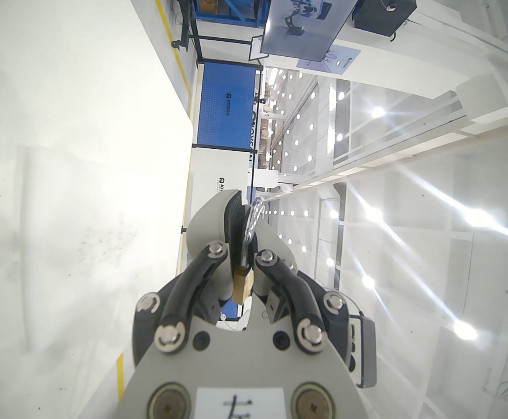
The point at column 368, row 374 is 325mm above the table.
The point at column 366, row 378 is 322mm above the table.
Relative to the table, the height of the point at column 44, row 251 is 0mm.
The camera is 175mm above the table.
